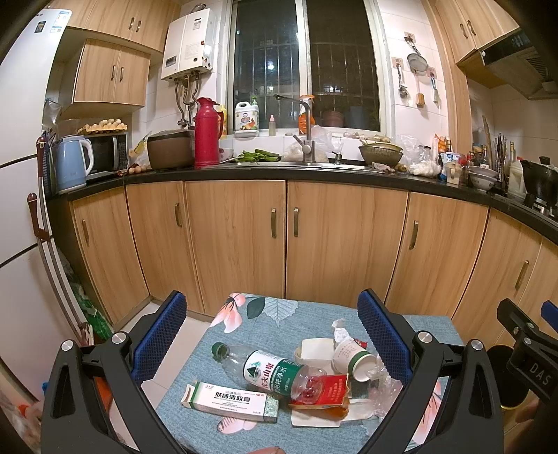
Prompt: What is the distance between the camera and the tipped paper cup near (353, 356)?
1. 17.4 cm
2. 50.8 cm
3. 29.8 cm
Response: 3.

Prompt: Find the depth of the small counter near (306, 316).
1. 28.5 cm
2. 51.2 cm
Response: 2.

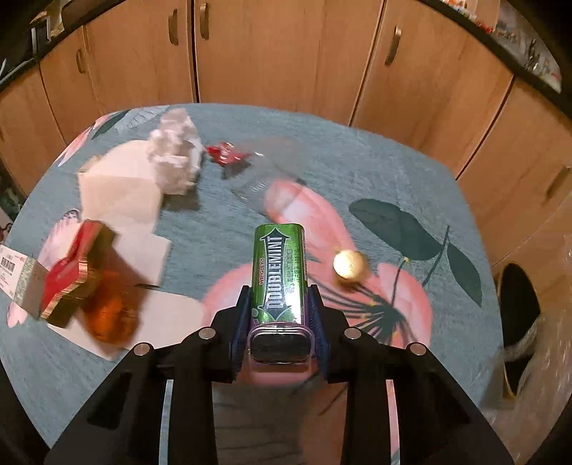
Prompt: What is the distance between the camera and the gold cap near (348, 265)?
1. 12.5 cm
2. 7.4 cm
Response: 1.

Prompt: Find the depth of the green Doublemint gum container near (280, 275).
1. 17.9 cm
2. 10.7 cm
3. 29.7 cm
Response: 2.

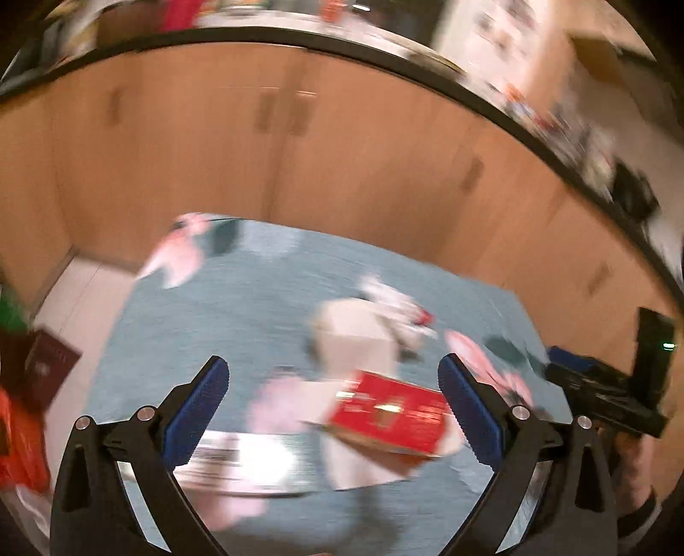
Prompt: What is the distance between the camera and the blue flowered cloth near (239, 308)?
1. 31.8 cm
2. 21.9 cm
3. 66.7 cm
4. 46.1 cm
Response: 2.

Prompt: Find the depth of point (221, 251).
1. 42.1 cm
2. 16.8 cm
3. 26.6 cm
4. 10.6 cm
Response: 3.

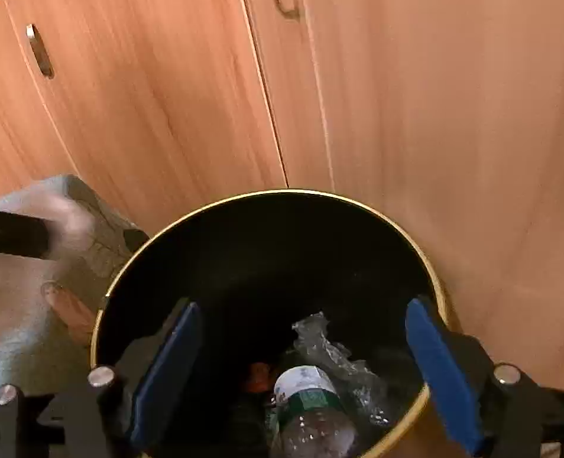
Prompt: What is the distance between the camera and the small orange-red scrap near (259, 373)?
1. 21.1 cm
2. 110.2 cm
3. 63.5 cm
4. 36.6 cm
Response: 4.

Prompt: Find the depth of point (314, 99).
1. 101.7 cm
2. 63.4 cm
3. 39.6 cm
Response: 3.

